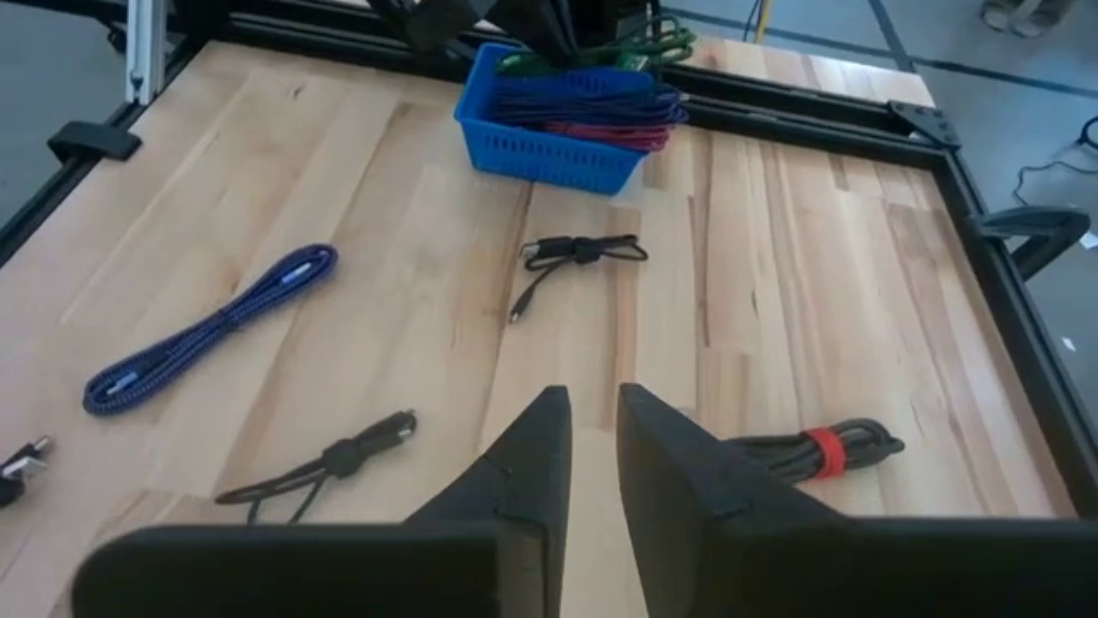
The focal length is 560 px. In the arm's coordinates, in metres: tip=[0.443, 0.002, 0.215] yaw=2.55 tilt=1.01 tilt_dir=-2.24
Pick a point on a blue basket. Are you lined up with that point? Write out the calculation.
Blue basket: at (542, 157)
Spot straight below the gripper: (513, 610)
Gap right in the picture ≈ 0.010 m
Gap up in the picture ≈ 0.316 m
Picture right, in the arm's axes = (cos(yaw), sin(yaw)) = (cos(2.55), sin(2.55)) = (-0.830, 0.558)
Picture up, in the arm's axes = (-sin(yaw), cos(yaw)) = (-0.558, -0.830)
Move = gap right × picture right + gap up × picture up = 0.010 × (-0.830, 0.558) + 0.316 × (-0.558, -0.830) = (-0.185, -0.257) m
Target = tip + move = (0.443, 0.002) + (-0.185, -0.257) = (0.258, -0.255) m
Distance to move = √((-0.185)² + (-0.257)²) = 0.317 m
Lined up (within 0.02 m)? 0.317 ≥ 0.02, so no
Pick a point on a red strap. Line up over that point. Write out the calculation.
Red strap: at (820, 435)
Spot straight below the gripper: (513, 610)
Gap right in the picture ≈ 0.184 m
Gap up in the picture ≈ 0.095 m
Picture right, in the arm's axes = (cos(yaw), sin(yaw)) = (cos(2.55), sin(2.55)) = (-0.830, 0.558)
Picture up, in the arm's axes = (-sin(yaw), cos(yaw)) = (-0.558, -0.830)
Move = gap right × picture right + gap up × picture up = 0.184 × (-0.830, 0.558) + 0.095 × (-0.558, -0.830) = (-0.206, 0.024) m
Target = tip + move = (0.443, 0.002) + (-0.206, 0.024) = (0.237, 0.026) m
Distance to move = √((-0.206)² + 0.024²) = 0.207 m
Lined up before moving (within 0.02 m)? 0.207 ≥ 0.02, so no
